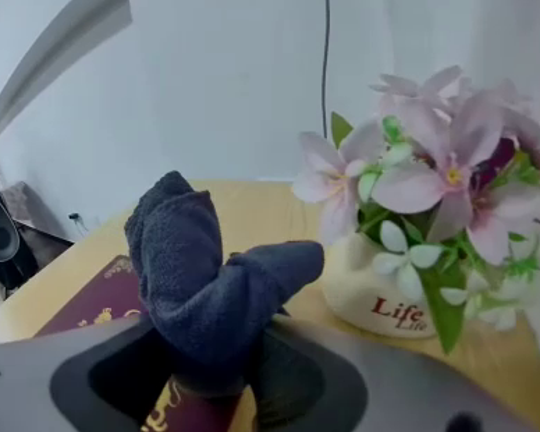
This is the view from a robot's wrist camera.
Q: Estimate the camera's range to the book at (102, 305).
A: Approx. 12.0 centimetres
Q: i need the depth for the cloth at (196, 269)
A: Approx. 8.4 centimetres
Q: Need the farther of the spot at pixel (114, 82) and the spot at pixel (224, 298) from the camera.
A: The spot at pixel (114, 82)
